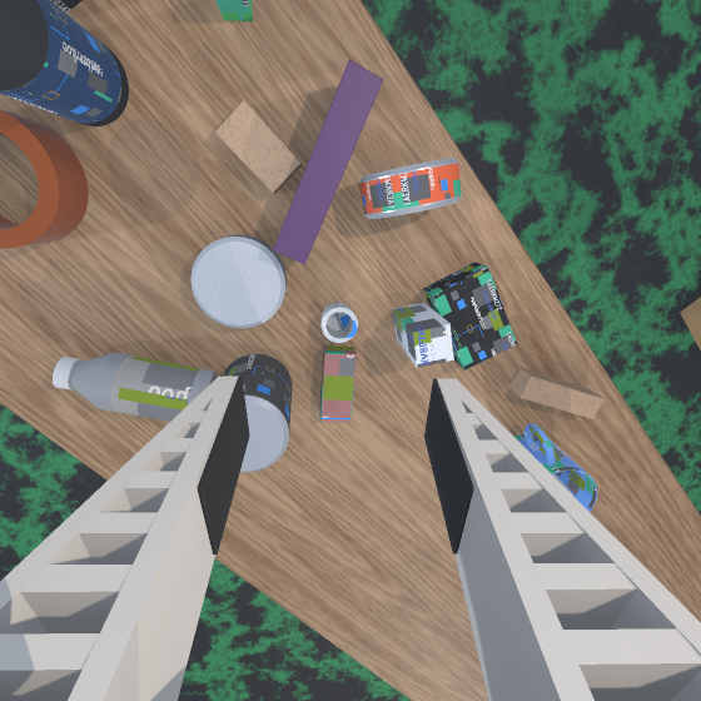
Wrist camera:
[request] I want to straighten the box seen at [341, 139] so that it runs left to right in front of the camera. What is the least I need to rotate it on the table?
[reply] Approx. 65°
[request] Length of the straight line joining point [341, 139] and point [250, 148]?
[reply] Approx. 8.2 cm
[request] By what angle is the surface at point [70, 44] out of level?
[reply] Approx. 90°
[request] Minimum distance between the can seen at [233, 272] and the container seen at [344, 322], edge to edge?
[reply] Approx. 4.2 cm
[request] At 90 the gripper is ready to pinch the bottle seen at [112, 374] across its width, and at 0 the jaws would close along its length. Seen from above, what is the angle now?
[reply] Approx. 14°
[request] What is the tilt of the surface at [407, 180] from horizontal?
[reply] Approx. 15°
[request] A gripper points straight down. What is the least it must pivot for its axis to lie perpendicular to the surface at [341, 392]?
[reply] Approx. 0°
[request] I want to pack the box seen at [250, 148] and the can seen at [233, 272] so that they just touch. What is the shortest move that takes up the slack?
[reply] Approx. 4.4 cm
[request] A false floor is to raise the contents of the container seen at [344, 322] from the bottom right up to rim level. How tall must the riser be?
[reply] Approx. 2.5 cm
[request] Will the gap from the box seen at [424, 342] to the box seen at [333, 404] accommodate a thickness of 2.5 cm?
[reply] Yes
